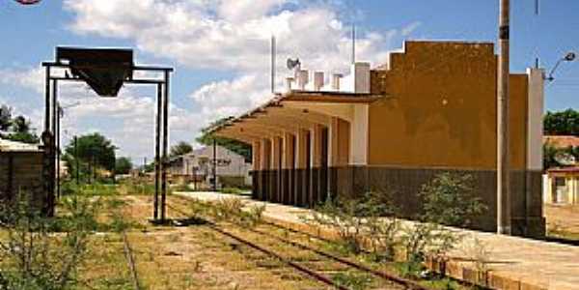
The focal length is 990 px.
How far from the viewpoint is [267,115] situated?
3919 centimetres

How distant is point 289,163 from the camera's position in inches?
1775

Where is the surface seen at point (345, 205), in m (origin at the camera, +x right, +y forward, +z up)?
(1.09, 19.08, -1.16)

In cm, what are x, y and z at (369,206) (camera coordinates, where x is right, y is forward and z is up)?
(140, 1745, -108)

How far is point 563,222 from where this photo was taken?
41.1m

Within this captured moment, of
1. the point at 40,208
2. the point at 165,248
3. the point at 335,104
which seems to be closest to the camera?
the point at 165,248

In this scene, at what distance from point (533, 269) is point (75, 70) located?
17.3m

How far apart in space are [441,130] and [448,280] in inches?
675

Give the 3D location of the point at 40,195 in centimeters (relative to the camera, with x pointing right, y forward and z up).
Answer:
(-702, 2789, -142)

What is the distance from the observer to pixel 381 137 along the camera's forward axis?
3030cm

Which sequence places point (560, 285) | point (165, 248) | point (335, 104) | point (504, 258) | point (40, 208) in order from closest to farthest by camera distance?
point (560, 285), point (504, 258), point (165, 248), point (40, 208), point (335, 104)

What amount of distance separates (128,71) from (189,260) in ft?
35.4

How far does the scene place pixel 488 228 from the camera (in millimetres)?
30078

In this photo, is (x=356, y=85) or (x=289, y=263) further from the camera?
(x=356, y=85)

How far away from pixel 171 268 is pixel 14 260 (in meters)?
4.79

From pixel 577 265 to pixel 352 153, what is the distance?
57.7 feet

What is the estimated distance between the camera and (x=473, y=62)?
3081 cm

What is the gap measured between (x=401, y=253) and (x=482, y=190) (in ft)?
46.6

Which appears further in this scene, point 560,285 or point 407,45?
point 407,45

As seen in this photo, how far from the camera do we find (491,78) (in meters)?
30.7

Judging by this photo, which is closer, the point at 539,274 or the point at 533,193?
the point at 539,274

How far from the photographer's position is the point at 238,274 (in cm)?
1511

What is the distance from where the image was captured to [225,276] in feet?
47.9
